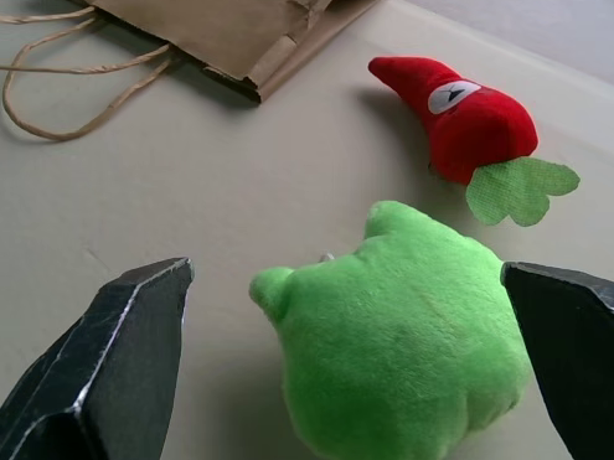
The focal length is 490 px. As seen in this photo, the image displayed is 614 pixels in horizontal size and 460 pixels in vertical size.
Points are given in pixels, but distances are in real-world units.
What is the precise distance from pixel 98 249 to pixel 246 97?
10.8 cm

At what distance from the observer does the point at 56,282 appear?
0.196 m

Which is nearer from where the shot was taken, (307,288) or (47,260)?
(307,288)

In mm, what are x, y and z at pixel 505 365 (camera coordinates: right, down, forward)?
(54, 37, 132)

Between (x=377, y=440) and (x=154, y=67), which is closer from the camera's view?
(x=377, y=440)

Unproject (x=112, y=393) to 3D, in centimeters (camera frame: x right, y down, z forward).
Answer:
(-2.5, 2.1, 6.4)

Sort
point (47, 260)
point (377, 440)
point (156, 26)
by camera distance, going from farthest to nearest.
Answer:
point (156, 26) > point (47, 260) > point (377, 440)

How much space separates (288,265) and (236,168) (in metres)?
0.059

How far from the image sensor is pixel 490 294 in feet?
0.470

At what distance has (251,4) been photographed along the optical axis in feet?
0.936

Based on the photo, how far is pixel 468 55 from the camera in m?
0.280

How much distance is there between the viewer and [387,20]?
0.961 ft

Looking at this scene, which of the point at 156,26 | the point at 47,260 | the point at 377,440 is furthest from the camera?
the point at 156,26

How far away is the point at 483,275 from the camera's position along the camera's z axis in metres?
0.148

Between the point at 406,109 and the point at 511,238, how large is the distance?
9.1 cm

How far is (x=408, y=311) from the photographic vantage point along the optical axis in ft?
0.450

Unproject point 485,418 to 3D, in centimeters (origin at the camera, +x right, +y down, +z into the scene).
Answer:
(4.9, 5.2, 13.4)

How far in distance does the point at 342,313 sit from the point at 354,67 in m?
0.173

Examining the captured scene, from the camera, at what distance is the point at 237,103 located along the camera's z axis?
25.3cm

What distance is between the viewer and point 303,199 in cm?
22.1

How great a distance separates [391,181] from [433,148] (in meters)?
0.024
